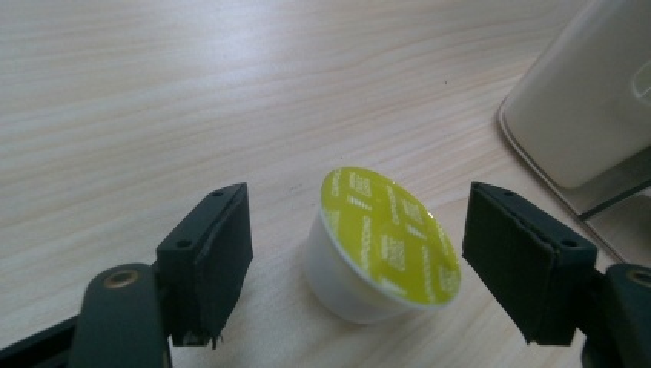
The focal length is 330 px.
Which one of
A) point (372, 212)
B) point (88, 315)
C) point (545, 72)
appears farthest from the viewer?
point (545, 72)

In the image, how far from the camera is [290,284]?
12.7 cm

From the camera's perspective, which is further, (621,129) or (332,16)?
(332,16)

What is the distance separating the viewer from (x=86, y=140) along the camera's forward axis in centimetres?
13.9

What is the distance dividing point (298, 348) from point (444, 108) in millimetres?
158

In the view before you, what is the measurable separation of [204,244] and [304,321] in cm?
6.6

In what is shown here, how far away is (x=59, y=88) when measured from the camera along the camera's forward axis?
0.490 ft

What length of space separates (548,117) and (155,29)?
0.216 meters

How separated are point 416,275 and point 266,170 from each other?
0.084 metres

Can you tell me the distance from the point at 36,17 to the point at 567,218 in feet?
0.966

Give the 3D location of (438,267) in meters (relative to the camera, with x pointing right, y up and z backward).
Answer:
(0.033, -0.025, -0.099)

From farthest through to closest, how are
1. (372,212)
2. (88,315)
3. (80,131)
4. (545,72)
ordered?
(545,72) > (80,131) > (372,212) > (88,315)

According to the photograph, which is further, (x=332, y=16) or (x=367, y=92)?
(x=332, y=16)

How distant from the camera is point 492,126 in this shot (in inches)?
7.98

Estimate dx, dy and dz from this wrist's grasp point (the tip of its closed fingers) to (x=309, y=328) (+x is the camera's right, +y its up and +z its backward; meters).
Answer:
(-0.015, -0.045, -0.006)

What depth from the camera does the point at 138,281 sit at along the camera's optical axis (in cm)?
6.2

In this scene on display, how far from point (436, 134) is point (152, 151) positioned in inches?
5.74

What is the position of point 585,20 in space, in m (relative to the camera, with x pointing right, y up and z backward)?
(0.115, 0.072, -0.146)

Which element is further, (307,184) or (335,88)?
(335,88)

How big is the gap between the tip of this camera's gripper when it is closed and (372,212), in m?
0.013

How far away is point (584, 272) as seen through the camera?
65mm

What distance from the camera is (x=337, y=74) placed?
0.197 meters

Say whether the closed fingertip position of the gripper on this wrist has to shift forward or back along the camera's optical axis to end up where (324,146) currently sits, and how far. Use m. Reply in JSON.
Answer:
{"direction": "forward", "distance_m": 0.052}

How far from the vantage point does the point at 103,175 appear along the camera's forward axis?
0.434ft

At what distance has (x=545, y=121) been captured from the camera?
17.3 centimetres

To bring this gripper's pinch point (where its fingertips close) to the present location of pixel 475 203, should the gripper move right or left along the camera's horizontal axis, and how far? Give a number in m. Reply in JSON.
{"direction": "right", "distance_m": 0.033}

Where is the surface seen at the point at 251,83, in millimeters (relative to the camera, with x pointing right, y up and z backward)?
(-40, 54, -177)
